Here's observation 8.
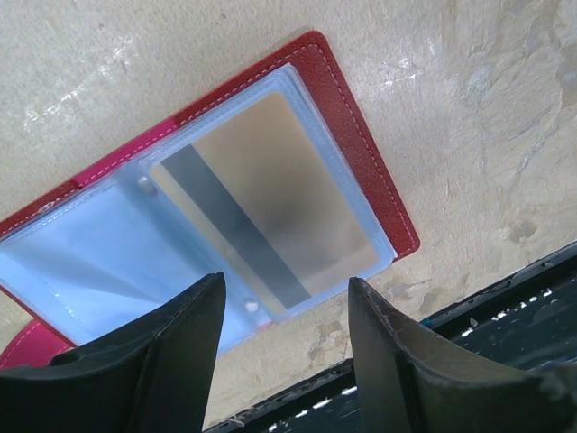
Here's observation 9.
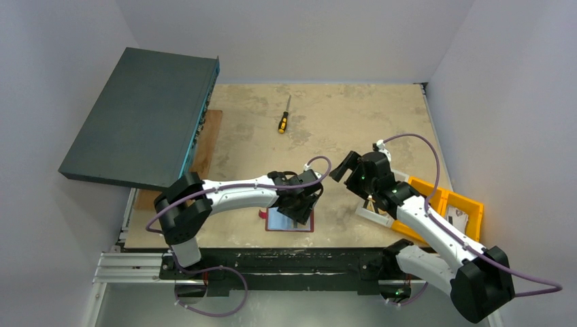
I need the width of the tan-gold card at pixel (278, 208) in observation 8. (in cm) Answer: 5.6 cm
